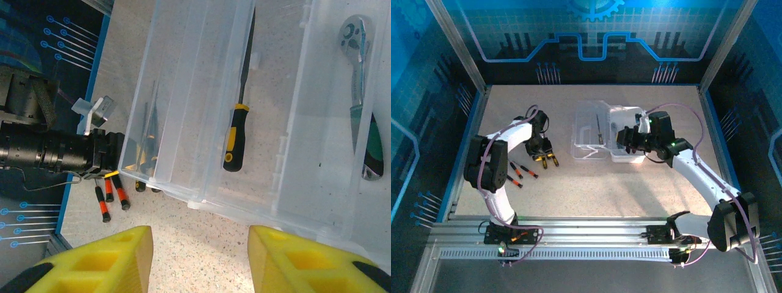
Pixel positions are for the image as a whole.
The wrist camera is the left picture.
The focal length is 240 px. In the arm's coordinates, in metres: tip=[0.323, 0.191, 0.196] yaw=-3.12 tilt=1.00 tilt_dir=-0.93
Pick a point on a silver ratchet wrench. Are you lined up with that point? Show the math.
Silver ratchet wrench: pixel (357, 43)
Spot straight below the gripper: (329, 227)
Gap right in the image ≈ 0.056 m
Gap up in the image ≈ 0.162 m
Image right, in the arm's axes = (cos(yaw), sin(yaw)) = (cos(-3.12), sin(-3.12)) = (-1.000, -0.022)
Image up, in the arm's axes = (-sin(yaw), cos(yaw)) = (0.022, -1.000)
Move = gap right * image right + gap up * image up = 0.056 * (-1.000, -0.022) + 0.162 * (0.022, -1.000) = (-0.052, -0.163) m
Goal = tip + move = (0.323, 0.191) + (-0.052, -0.163) = (0.271, 0.028) m
Length of the move = sqrt((-0.052)^2 + (-0.163)^2) = 0.171 m
Lined up (within 0.02 m)? 0.171 >= 0.02, so no
